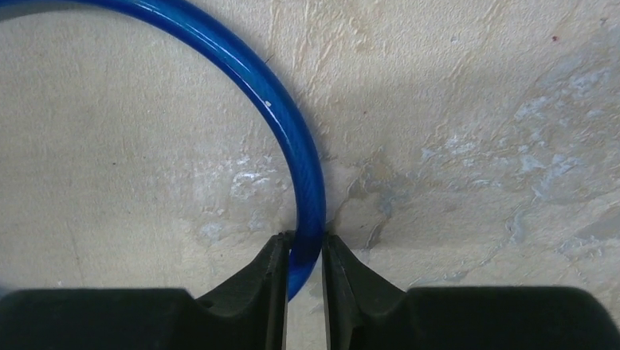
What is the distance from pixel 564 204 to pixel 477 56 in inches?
2.80

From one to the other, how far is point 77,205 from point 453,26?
0.170 metres

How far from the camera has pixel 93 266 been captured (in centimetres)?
17.0

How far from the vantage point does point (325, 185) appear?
0.462ft

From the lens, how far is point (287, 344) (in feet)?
0.601

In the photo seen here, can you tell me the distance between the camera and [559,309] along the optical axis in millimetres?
32

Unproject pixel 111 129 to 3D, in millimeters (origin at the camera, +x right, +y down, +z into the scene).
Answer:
(-80, -18, 138)

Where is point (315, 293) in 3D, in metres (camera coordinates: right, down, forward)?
(0.002, 0.057, 0.166)

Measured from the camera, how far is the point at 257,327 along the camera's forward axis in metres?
0.063

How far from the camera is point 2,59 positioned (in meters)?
0.129

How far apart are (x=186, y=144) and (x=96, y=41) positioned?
0.155ft

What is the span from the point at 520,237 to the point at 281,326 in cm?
10.6

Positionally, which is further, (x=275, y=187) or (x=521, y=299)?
(x=275, y=187)

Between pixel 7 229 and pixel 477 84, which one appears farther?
pixel 7 229

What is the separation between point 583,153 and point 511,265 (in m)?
0.055

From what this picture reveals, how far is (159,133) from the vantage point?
0.449ft

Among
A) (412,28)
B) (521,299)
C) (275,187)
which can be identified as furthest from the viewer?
(275,187)

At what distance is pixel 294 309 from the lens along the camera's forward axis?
0.563 feet

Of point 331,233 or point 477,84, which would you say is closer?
point 477,84

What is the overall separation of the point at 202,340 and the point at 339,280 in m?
0.056

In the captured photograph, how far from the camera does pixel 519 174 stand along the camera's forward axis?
13.2 cm

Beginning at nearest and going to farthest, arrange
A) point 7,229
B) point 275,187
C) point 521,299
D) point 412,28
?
point 521,299, point 412,28, point 275,187, point 7,229

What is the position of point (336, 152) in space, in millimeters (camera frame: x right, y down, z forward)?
(10, -9, 134)
